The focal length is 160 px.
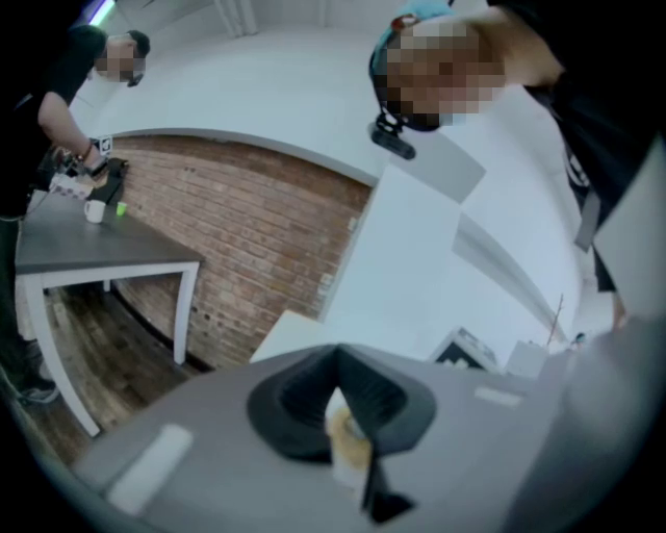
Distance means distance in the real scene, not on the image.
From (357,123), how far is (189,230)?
41.18 inches

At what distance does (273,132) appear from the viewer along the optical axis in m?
0.566

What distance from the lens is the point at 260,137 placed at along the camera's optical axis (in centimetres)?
57.5

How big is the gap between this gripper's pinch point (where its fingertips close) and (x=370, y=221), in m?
0.524

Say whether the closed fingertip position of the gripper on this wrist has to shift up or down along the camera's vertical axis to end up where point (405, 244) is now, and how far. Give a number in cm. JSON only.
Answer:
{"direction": "up", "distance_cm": 14.0}

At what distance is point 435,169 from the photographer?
51.8cm

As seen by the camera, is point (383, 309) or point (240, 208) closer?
point (383, 309)

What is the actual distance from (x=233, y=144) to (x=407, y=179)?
96.4 cm

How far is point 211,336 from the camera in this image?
0.720 m

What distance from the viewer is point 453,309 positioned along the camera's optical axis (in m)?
0.798

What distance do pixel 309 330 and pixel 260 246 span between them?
485 millimetres

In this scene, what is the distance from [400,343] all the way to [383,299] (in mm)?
214

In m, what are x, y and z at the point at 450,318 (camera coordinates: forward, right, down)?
(0.798, 0.699, 0.315)

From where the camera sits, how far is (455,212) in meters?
0.590

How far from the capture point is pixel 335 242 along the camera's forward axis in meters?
0.747

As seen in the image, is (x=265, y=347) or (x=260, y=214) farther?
(x=260, y=214)

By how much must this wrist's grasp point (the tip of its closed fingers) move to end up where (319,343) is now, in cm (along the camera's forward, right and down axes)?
(30.9, -4.9, 16.6)

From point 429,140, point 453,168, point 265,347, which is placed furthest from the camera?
point 453,168

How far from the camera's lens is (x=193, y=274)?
655mm

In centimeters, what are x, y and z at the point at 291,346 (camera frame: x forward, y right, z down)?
(35.1, -10.4, 19.6)

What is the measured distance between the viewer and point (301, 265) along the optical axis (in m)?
0.740

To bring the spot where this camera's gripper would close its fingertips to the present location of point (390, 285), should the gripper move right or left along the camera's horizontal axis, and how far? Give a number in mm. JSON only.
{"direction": "right", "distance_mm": 207}

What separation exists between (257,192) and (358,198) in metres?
0.516

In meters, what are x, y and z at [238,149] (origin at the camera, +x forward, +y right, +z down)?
(0.686, -0.544, -0.666)

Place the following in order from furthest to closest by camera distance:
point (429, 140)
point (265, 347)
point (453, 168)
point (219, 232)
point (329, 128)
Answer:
point (219, 232)
point (329, 128)
point (453, 168)
point (429, 140)
point (265, 347)

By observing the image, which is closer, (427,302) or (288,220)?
(427,302)

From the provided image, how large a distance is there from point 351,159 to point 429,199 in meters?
0.374
